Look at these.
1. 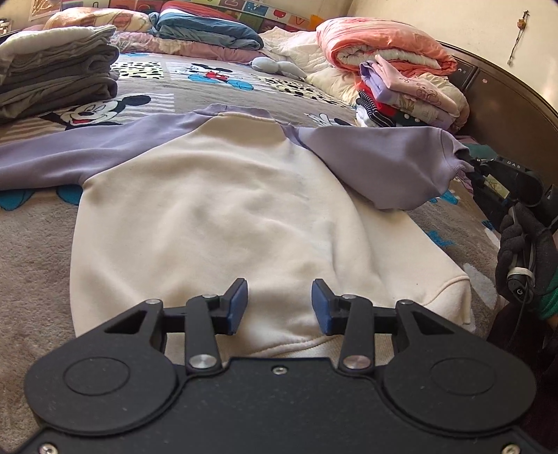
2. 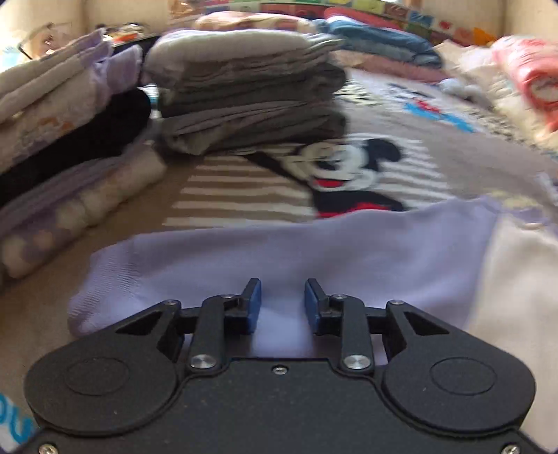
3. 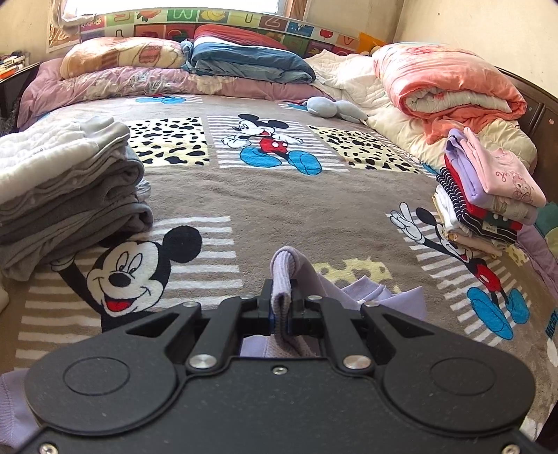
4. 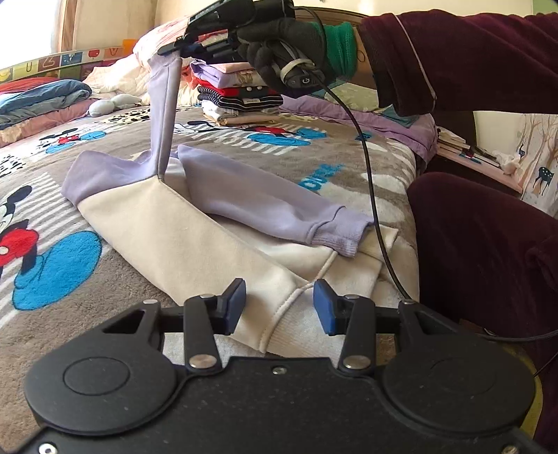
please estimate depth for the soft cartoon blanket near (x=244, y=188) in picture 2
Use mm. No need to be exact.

249 mm

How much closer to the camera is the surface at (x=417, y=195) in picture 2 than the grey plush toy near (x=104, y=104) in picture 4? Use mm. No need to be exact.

584 mm

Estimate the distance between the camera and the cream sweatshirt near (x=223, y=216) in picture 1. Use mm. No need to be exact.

205 mm

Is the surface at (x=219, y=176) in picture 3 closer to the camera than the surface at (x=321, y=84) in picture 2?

No

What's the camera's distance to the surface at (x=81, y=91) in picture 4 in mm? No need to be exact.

843 mm

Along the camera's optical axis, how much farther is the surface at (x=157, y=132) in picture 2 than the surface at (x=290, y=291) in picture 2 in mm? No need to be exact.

94 mm

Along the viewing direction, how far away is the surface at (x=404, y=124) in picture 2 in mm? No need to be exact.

418 mm

